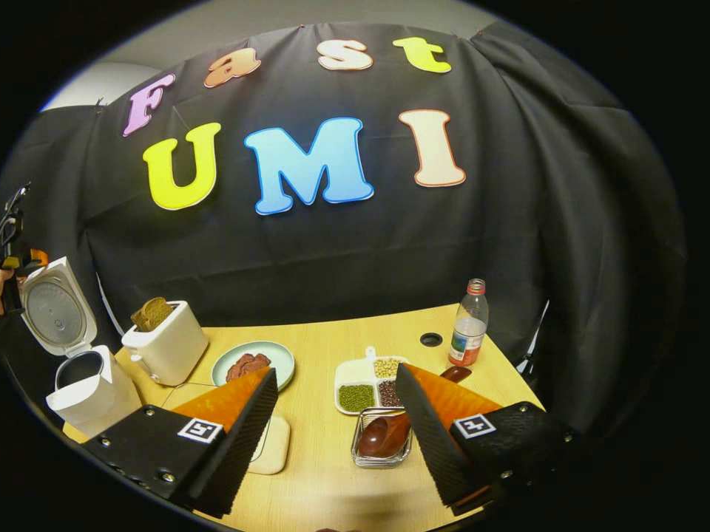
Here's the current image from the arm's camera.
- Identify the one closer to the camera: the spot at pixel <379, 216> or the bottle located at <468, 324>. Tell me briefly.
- It's the bottle located at <468, 324>.
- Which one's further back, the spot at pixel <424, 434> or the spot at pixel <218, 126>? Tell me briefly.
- The spot at pixel <218, 126>.
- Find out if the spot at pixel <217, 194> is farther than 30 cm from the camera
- Yes
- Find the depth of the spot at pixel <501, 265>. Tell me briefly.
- Close to 67 cm.
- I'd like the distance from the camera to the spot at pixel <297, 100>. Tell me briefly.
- Depth: 54 cm.
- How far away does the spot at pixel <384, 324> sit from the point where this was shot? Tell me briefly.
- Maybe 62 cm.
